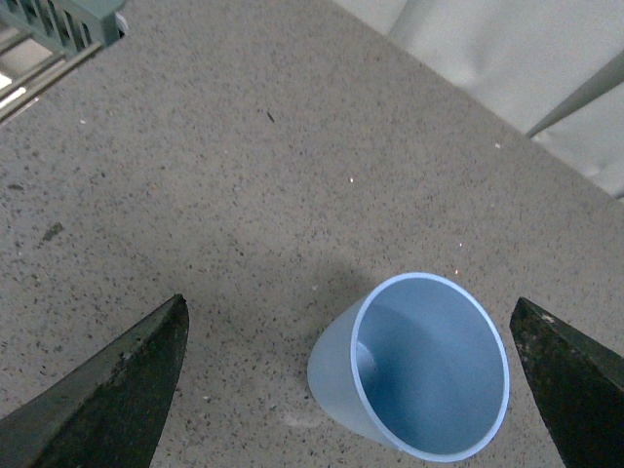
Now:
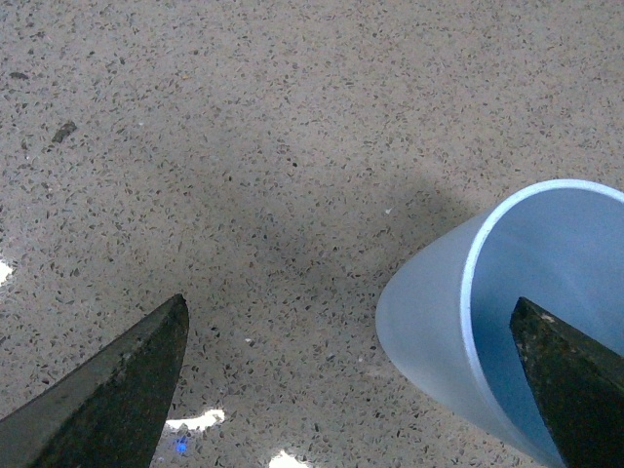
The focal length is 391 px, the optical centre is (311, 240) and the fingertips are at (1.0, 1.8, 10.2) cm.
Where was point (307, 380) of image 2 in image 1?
[254, 428]
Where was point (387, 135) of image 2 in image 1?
[312, 229]
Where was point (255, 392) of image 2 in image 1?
[212, 441]
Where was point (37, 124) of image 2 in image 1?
[29, 226]
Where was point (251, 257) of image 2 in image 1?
[207, 329]
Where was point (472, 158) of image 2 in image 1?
[376, 245]
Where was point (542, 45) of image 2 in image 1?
[423, 160]
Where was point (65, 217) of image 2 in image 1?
[51, 302]
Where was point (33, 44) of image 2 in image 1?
[29, 162]
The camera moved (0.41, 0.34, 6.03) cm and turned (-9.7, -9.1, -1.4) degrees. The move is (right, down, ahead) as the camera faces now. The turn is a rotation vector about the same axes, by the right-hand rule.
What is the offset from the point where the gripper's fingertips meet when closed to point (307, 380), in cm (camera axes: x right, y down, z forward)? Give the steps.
In image 1: (254, 428)
Lens distortion: small
Corrected for the turn = (254, 428) rotated by (9.7, 9.1, 1.4) degrees = (315, 350)
Disparity in y = 350 − 380 = -30 px
Pixels from centre = 350 − 240 = 110 px
Depth = (focal length × move down − pixels from centre × move ahead) / disparity = (391 × 0.34 − 110 × 6.03) / (-30) = (132.94 − 663.3) / (-30) = -530.36 / (-30) = 17.7 cm
Right of the camera = (x − centre x) × depth / focal length = (307 − 311) × 17.7 / 391 = -0.2 cm
Down from the camera = (y − centre y) × depth / focal length = (380 − 240) × 17.7 / 391 = 6.3 cm
Offset = (right, down, depth) − fingertips = (-0.2, 6.3, 17.7) − (1.0, 1.8, 10.2) = (-1.2, 4.5, 7.5) cm
Between the fingers? no
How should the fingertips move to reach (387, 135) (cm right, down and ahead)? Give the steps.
In image 1: (312, 229)
Lens distortion: small
Corrected for the turn = (312, 229) rotated by (9.7, 9.1, 1.4) degrees = (377, 162)
Disparity in y = 162 − 135 = 27 px
Pixels from centre = 162 − 240 = -78 px
Depth = (focal length × move down − pixels from centre × move ahead) / disparity = (391 × 0.34 − (-78) × 6.03) / 27 = (132.94 − (-470.34)) / 27 = 603.28 / 27 = 22.3 cm
Right of the camera = (x − centre x) × depth / focal length = (387 − 311) × 22.3 / 391 = 4.3 cm
Down from the camera = (y − centre y) × depth / focal length = (135 − 240) × 22.3 / 391 = -6.0 cm
Offset = (right, down, depth) − fingertips = (4.3, -6.0, 22.3) − (1.0, 1.8, 10.2) = (3.3, -7.8, 12.1) cm
Between the fingers? no
